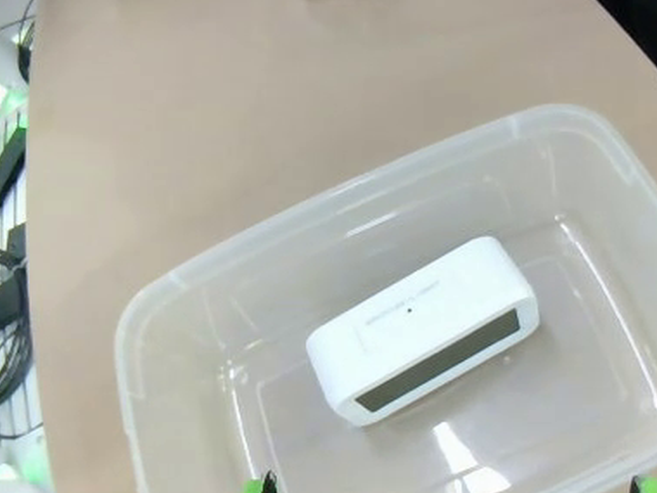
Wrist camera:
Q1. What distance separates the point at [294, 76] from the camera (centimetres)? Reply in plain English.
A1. That's 57.2 centimeters.

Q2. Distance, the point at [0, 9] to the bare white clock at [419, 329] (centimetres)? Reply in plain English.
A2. roughly 337.6 centimeters

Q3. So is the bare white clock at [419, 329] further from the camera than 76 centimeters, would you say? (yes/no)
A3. no

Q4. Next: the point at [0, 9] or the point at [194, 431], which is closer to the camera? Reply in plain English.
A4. I'd say the point at [194, 431].

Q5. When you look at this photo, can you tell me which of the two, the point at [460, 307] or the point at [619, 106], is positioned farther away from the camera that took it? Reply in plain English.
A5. It would be the point at [619, 106].

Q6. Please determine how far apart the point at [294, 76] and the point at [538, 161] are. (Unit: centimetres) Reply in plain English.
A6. ~27.8 centimeters

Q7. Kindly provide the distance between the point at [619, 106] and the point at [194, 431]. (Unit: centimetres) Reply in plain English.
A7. Roughly 39.9 centimeters.

